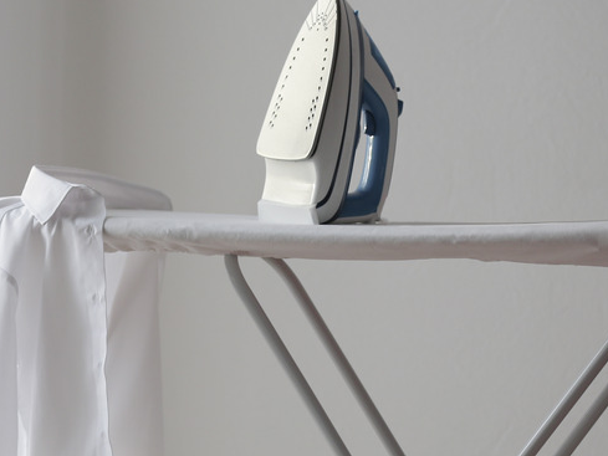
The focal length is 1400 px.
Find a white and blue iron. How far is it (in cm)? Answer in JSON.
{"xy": [328, 124], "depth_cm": 180.8}
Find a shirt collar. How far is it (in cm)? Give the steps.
Location: (44, 194)
Opposite edges: (39, 221), (47, 174)
Size in pixels = √((47 - 39)² + (221 - 174)²) = 48 px
Physical size ≈ 6.0 cm
Distance = focal length · physical size / size in pixels = 1400 · 6.0 / 48 = 175.0 cm
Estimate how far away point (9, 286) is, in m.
1.735
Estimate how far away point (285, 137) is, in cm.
184.7
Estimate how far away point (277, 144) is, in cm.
186.2
